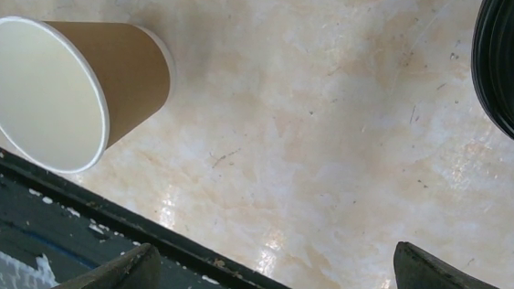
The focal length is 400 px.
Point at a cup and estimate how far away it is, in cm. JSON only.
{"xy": [75, 78], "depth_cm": 20.4}
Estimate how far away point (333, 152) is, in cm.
27.6
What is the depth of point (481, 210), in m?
0.26
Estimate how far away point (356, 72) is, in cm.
24.6
